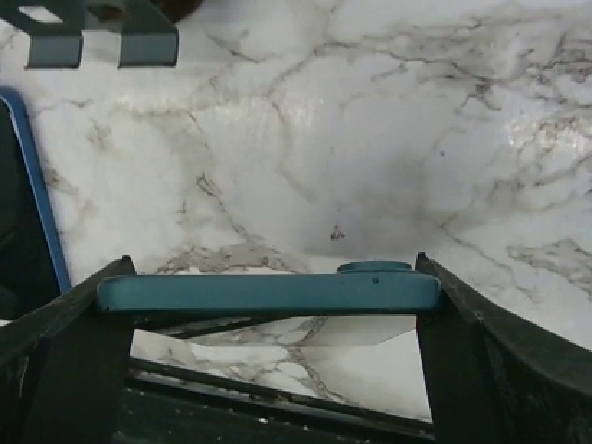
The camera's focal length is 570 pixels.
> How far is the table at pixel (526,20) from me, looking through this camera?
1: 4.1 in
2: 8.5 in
2
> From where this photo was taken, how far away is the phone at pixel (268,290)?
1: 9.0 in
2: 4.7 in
2
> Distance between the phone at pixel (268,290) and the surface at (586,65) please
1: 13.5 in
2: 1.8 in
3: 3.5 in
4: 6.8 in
4
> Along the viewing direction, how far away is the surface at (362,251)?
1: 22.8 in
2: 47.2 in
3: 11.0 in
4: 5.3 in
3
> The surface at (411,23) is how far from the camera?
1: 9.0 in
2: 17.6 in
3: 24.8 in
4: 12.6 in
1
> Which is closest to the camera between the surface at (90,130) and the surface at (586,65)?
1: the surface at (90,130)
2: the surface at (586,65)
2
